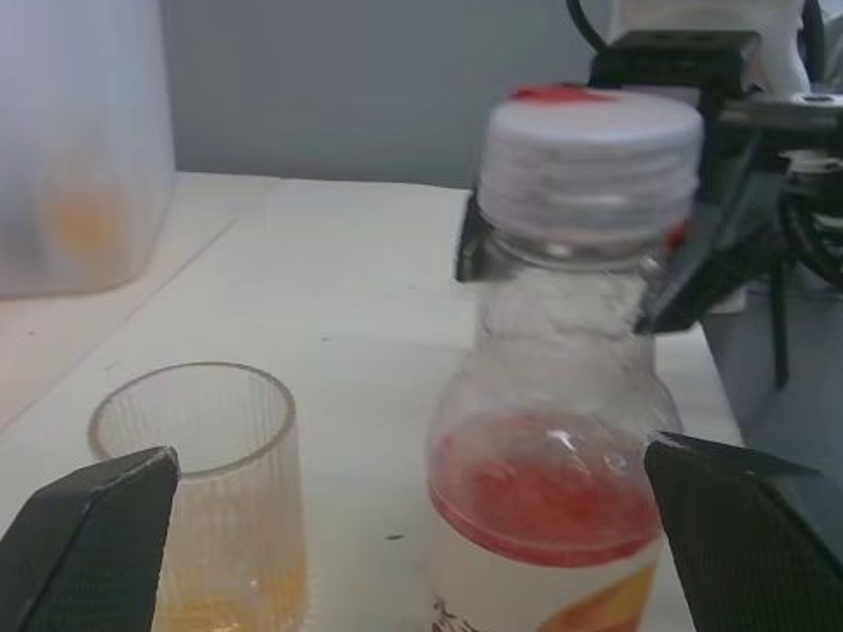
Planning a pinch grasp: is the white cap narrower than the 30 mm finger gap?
no

